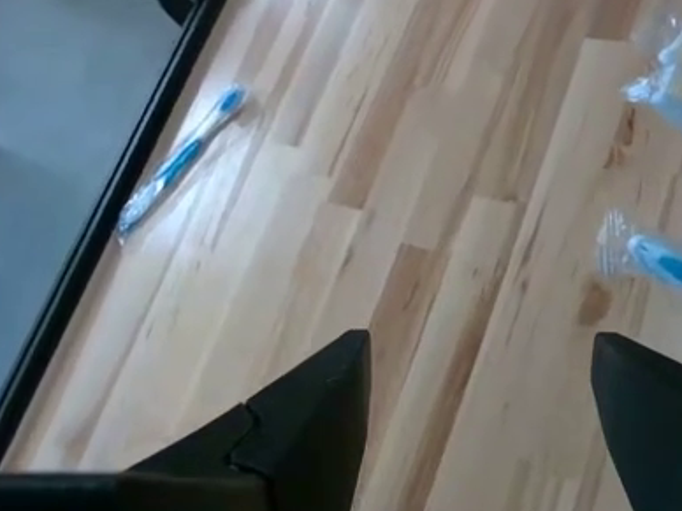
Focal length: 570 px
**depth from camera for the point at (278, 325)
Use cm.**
about 46.9 cm

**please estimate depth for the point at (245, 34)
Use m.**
about 0.616 m

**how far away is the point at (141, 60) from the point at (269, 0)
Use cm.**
about 196.1 cm

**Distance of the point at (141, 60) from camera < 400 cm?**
yep

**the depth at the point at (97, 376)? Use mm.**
about 549 mm

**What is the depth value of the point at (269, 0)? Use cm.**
about 61.6 cm

